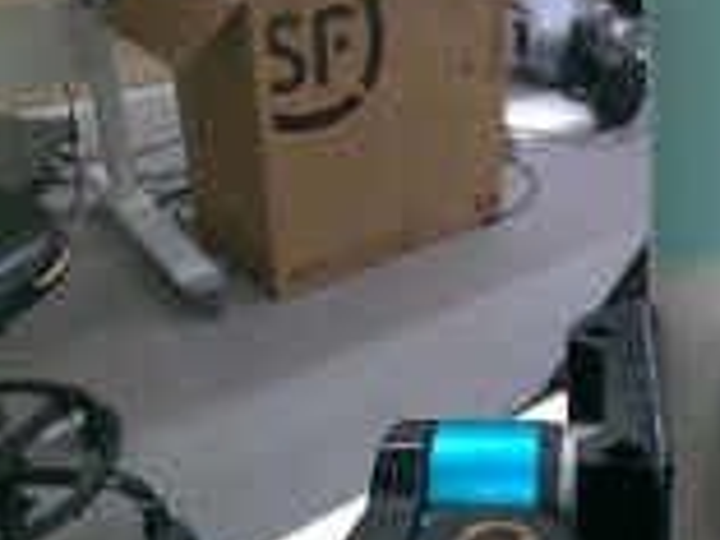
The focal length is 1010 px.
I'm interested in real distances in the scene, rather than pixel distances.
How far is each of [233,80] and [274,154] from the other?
132 millimetres

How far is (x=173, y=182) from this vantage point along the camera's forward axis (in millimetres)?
2322

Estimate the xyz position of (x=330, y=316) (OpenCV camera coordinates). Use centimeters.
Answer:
(-4.5, 8.5, 186.6)

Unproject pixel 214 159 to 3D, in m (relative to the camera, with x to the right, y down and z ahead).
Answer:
(-0.242, -0.193, 1.907)

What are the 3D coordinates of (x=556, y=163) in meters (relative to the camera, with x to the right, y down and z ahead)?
(0.472, -0.257, 2.401)

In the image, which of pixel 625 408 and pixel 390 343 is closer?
pixel 625 408

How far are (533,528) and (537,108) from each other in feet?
8.595

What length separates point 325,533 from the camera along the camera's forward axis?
1.643 ft

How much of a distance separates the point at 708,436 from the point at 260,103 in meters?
1.651

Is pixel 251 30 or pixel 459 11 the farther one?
pixel 459 11

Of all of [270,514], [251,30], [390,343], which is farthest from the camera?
[390,343]

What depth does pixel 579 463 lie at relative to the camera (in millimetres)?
74

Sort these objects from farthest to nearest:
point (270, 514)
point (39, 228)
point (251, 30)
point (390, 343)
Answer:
point (390, 343), point (251, 30), point (270, 514), point (39, 228)

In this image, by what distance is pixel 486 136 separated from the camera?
2047 millimetres

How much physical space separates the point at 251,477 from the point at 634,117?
1.584 meters

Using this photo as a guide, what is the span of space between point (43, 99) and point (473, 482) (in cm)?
272.0

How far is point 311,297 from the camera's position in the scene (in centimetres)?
192.0

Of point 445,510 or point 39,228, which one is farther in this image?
point 39,228

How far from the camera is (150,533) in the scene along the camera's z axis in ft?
4.438

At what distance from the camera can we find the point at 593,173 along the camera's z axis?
2.367 metres

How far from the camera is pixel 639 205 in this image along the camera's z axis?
2.204 meters

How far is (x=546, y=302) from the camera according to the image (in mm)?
1877

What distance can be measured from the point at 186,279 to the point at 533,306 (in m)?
0.609
